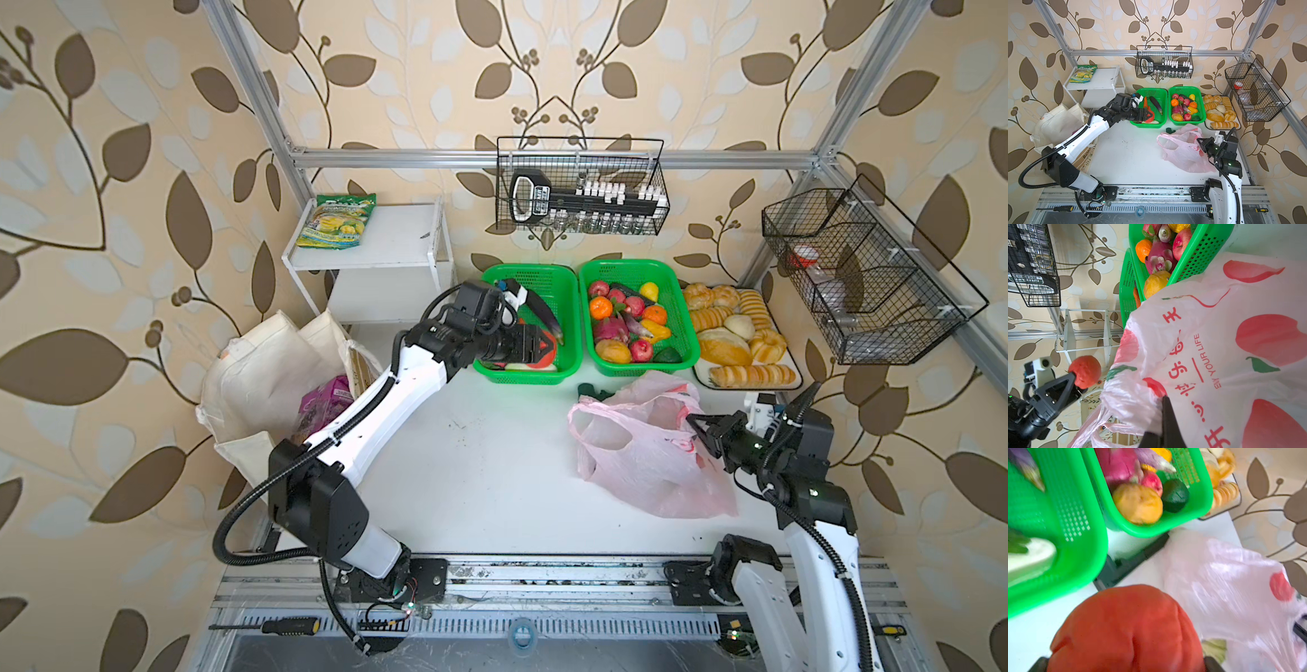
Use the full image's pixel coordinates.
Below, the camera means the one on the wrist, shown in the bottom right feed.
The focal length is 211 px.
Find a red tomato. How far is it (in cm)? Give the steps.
Location: (1120, 655)
Edge pixels: (1047, 667), (1202, 647)
Span in pixels = √((1202 − 1047)² + (667 − 647)²) = 156 px
Actual span ≈ 5.6 cm
Depth = focal length × actual span ÷ span in pixels = 211 × 5.6 ÷ 156 = 7.6 cm
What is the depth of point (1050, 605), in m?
0.319
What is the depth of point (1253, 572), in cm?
29.5
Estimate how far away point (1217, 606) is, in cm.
27.9
